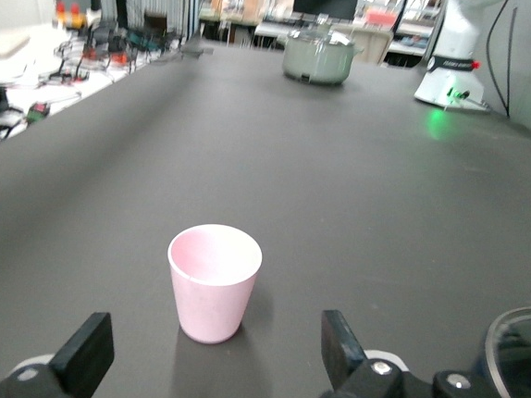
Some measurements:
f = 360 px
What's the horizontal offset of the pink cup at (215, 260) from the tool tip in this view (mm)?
14mm left

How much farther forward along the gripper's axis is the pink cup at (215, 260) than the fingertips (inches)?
roughly 6.5in

